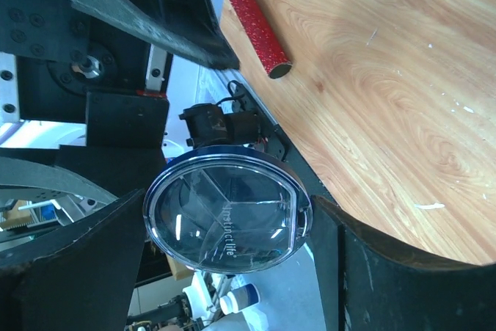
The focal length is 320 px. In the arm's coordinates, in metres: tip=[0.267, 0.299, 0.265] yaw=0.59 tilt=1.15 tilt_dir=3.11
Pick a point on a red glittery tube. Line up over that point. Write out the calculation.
Red glittery tube: pixel (266, 45)
Spot straight below the gripper: (228, 197)
Gap right in the picture ≈ -0.317 m (as if seen from straight overhead; perspective puts the point's pixel right of the landing spot)
Gap up in the picture ≈ 0.081 m
Picture right, in the arm's axes = (cos(yaw), sin(yaw)) = (cos(0.59), sin(0.59)) = (0.831, 0.556)
Picture up, in the arm's axes = (-sin(yaw), cos(yaw)) = (-0.556, 0.831)
Move = gap right × picture right + gap up × picture up = -0.317 × (0.831, 0.556) + 0.081 × (-0.556, 0.831) = (-0.308, -0.109) m
Target = tip + move = (0.267, 0.299) + (-0.308, -0.109) = (-0.041, 0.190) m
Distance to move = √((-0.308)² + (-0.109)²) = 0.327 m
Lined up already (within 0.02 m)? 0.327 ≥ 0.02, so no
